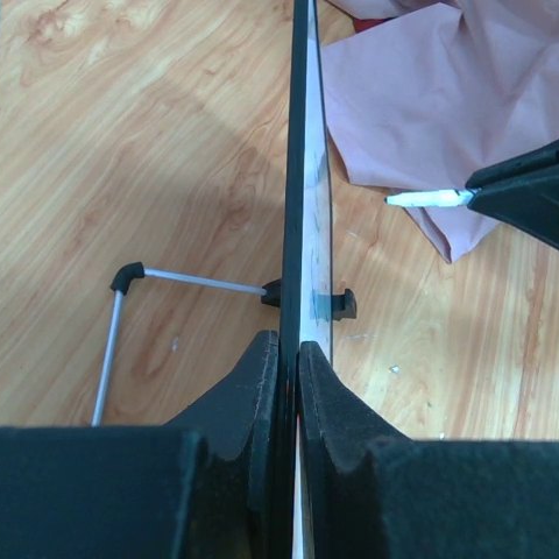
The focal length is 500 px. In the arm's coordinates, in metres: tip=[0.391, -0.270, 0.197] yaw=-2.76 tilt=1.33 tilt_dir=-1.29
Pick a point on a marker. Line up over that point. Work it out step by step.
Marker: pixel (439, 198)
Going straight down, the gripper lands at: (172, 432)
Error right in the image ≈ 0.114 m
Error up in the image ≈ 0.120 m
Image right, in the arm's axes = (cos(yaw), sin(yaw)) = (cos(-2.76), sin(-2.76)) = (-0.928, -0.372)
Image up, in the arm's axes = (-sin(yaw), cos(yaw)) = (0.372, -0.928)
Move = error right × image right + error up × image up = 0.114 × (-0.928, -0.372) + 0.120 × (0.372, -0.928) = (-0.061, -0.154) m
New position = tip + move = (0.391, -0.270) + (-0.061, -0.154) = (0.330, -0.424) m
Distance to move = √((-0.061)² + (-0.154)²) = 0.166 m
Lined up before moving (within 0.02 m)? 0.166 ≥ 0.02, so no
